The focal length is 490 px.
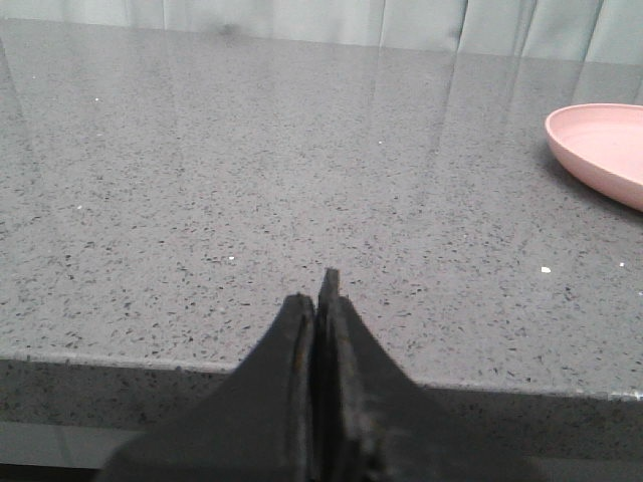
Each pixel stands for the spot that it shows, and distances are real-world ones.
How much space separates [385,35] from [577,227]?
518mm

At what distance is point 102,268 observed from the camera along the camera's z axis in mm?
232

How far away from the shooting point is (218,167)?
337 millimetres

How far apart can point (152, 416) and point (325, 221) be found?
136mm

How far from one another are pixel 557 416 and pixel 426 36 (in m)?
0.644

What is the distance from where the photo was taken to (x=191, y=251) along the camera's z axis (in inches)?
9.78

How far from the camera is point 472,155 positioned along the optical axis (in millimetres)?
385

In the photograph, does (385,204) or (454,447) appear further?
(385,204)

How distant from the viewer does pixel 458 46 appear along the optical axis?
73.6 centimetres

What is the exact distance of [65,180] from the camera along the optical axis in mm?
306

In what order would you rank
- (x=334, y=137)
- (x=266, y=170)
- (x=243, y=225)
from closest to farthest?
(x=243, y=225)
(x=266, y=170)
(x=334, y=137)

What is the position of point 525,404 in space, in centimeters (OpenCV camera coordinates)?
(7.6, 6.9, 18.5)

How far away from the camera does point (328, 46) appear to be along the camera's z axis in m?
0.717

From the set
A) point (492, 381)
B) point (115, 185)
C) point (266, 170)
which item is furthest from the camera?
point (266, 170)

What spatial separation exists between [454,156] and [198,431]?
0.348 meters

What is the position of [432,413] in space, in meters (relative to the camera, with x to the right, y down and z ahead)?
(0.015, 0.027, 0.070)

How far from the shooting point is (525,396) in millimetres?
184

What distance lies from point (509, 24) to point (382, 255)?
602 mm

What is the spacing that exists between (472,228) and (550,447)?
0.125 m

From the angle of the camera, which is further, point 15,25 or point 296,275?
point 15,25

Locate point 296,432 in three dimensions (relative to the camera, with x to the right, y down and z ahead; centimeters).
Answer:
(-0.3, 2.9, 6.7)

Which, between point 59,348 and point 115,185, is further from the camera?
point 115,185

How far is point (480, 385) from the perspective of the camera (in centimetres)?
18.5
